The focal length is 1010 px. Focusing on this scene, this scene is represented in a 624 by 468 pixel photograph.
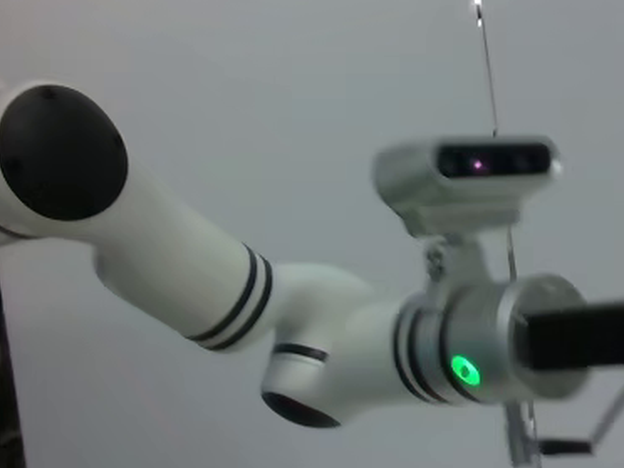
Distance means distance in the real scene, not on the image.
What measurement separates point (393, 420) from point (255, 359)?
0.13 m

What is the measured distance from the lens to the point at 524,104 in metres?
0.84

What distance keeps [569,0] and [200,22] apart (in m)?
0.31

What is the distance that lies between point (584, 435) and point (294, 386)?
1.291 ft

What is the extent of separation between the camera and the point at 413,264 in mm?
854

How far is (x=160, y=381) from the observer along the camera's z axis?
2.859 ft

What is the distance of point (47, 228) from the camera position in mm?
468

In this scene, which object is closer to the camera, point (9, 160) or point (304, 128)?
point (9, 160)

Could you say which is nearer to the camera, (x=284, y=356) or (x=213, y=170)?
(x=284, y=356)

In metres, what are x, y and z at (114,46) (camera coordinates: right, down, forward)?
(-0.163, -0.156, 0.870)

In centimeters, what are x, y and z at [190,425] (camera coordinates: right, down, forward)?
(-10.1, 16.1, 87.1)

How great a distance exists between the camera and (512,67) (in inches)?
33.24

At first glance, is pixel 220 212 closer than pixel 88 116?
No

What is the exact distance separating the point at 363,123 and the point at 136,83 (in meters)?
0.19

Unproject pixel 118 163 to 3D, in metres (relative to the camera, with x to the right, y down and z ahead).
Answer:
(-0.087, -0.032, 0.474)

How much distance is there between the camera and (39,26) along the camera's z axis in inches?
34.43

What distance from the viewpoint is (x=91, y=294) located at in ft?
2.87

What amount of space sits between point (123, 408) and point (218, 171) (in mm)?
214

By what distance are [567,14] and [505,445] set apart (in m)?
0.37

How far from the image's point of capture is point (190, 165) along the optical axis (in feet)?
2.84

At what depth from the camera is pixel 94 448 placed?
87.8 cm
